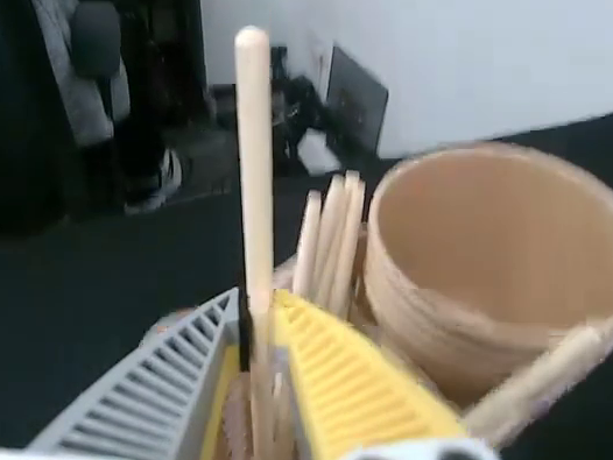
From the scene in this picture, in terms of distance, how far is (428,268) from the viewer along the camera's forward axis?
0.206 meters

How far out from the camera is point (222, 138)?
1342 mm

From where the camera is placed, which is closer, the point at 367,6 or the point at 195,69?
the point at 367,6

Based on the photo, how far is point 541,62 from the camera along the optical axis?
73.2 cm

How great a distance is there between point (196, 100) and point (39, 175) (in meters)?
0.826

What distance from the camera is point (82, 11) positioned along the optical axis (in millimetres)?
719

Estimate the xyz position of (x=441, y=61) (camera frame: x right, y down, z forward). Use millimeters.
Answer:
(225, -284, 896)

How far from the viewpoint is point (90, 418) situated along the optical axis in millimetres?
86

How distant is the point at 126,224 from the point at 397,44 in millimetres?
741

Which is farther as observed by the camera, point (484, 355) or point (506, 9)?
point (506, 9)

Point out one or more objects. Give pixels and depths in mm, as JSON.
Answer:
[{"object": "cups", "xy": [504, 250], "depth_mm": 197}]

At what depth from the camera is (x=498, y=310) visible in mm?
207

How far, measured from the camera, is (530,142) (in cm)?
48.4

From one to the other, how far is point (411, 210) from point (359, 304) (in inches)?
1.47

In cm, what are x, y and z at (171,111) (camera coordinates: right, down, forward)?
(-35.4, -31.2, 136.4)

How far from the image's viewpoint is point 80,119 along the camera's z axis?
71.0 cm

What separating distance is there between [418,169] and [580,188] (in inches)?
1.92

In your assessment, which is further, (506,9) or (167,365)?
(506,9)
